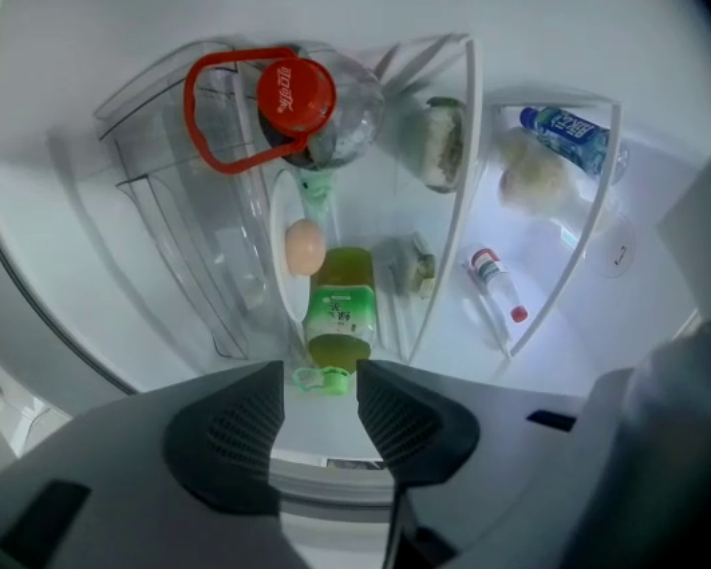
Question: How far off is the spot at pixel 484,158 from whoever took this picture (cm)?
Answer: Approx. 35.6 cm.

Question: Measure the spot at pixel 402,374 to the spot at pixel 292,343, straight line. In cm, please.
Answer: Approx. 23.3 cm.

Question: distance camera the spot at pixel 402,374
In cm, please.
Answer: Approx. 8.7 cm.

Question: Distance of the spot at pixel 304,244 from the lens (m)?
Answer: Approx. 0.179 m.

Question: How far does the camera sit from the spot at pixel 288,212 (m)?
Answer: Approx. 0.182 m.

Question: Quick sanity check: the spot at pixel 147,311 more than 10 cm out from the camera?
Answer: Yes.

